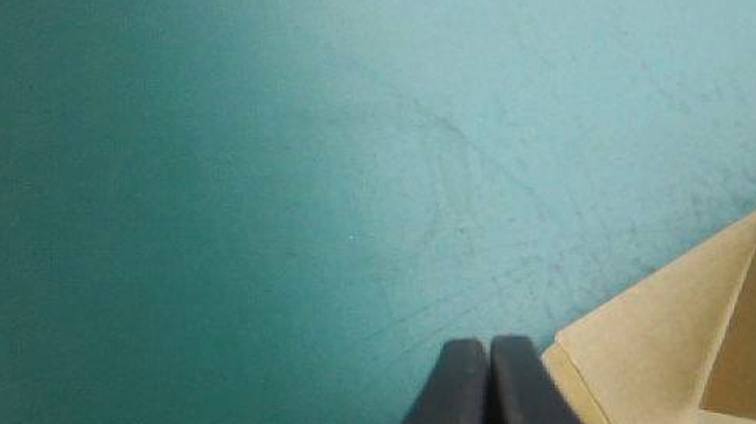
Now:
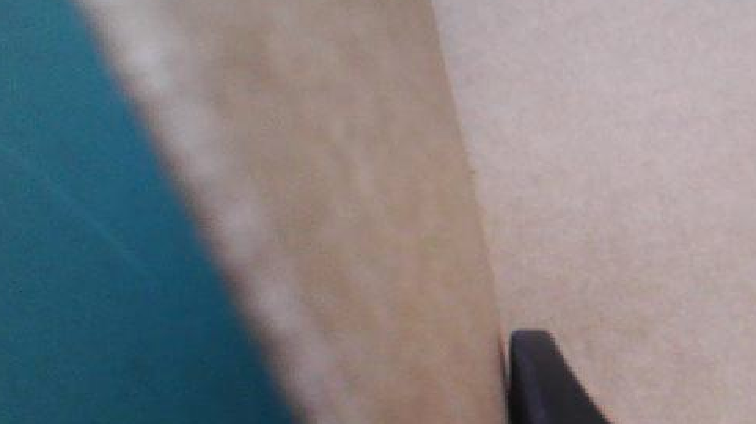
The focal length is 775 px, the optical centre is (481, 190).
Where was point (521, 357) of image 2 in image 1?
on the gripper
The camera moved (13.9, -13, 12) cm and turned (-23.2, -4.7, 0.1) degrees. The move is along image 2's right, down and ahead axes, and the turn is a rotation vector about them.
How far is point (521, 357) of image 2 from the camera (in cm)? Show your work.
Match in image 1: it moves with the camera, so can't triangulate
Estimated depth ≈ 10.6 cm
